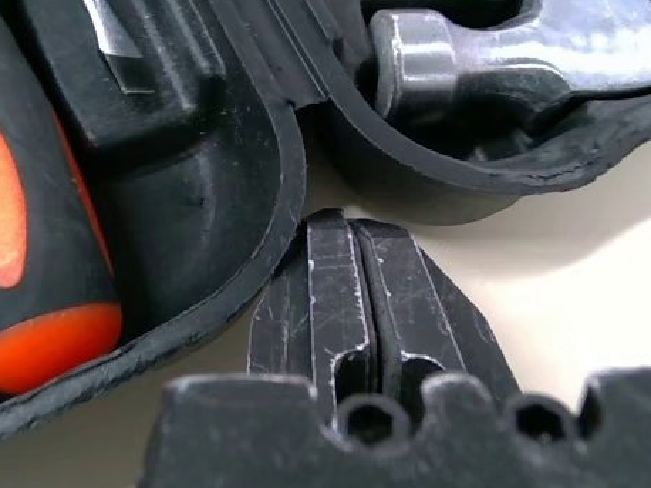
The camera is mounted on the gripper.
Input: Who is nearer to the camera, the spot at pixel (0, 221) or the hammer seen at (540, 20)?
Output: That's the spot at pixel (0, 221).
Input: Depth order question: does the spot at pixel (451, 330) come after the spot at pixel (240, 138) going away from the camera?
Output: no
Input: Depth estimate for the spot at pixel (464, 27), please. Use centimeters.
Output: I'd say 11 cm.
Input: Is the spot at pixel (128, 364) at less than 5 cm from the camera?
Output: no
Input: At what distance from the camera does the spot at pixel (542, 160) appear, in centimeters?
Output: Looks like 11 cm.
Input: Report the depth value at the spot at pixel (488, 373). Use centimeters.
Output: Somewhere near 6 cm.
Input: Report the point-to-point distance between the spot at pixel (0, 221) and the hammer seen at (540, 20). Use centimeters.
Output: approx 10 cm
